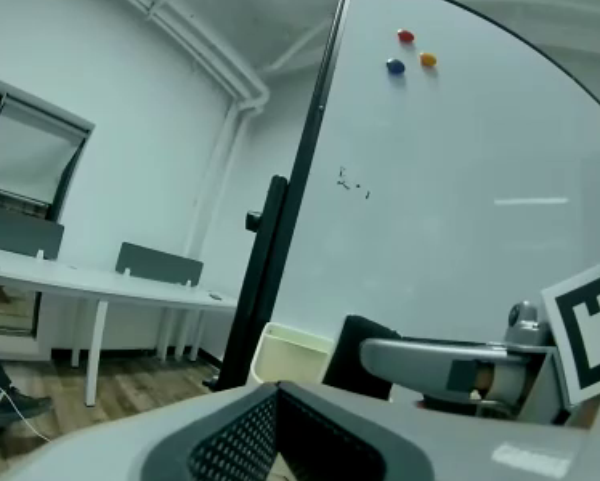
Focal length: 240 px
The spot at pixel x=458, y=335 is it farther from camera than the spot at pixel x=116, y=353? No.
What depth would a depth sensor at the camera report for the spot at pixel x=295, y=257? 0.27 metres.
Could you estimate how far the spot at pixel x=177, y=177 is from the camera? 2.01 metres.
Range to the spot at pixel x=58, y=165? 1.30 metres.
